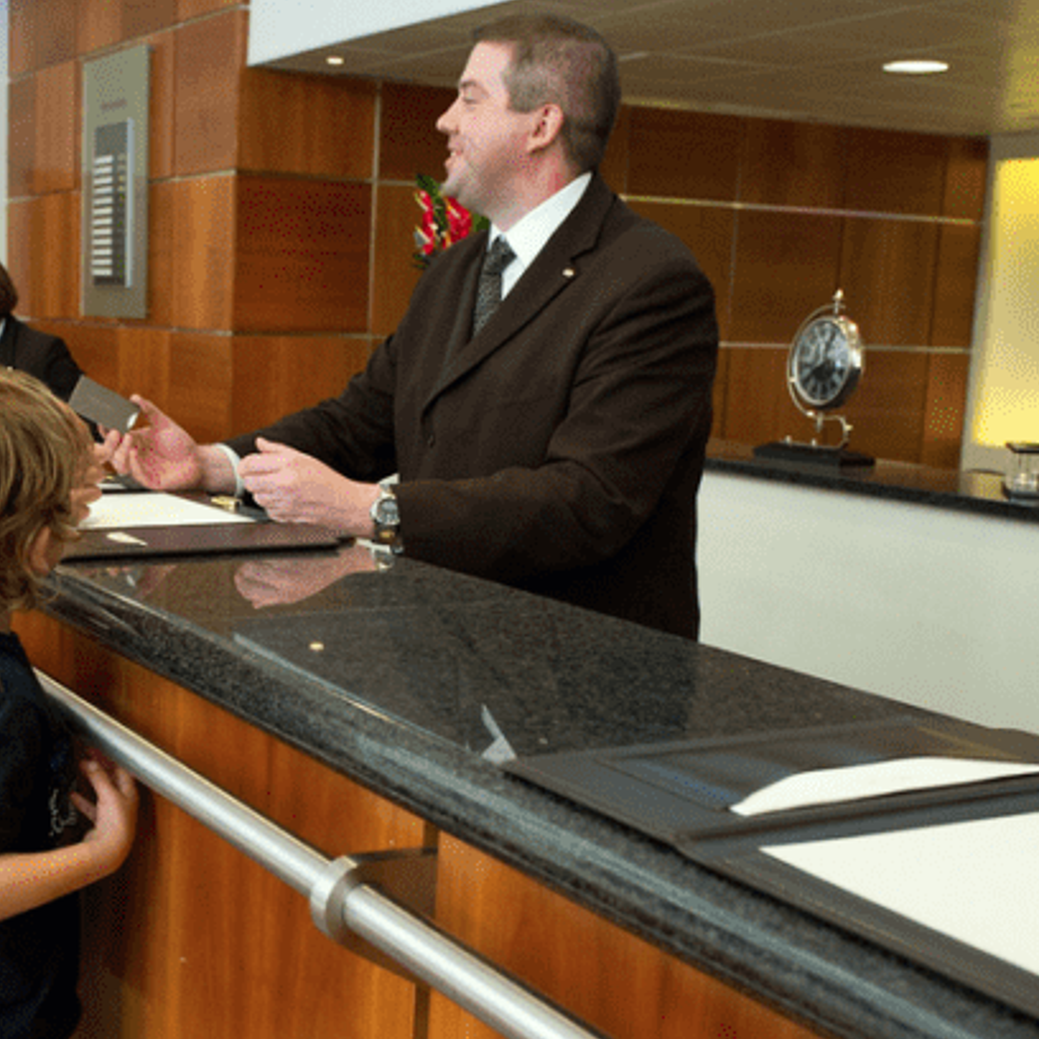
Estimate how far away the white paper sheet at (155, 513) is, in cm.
229.5
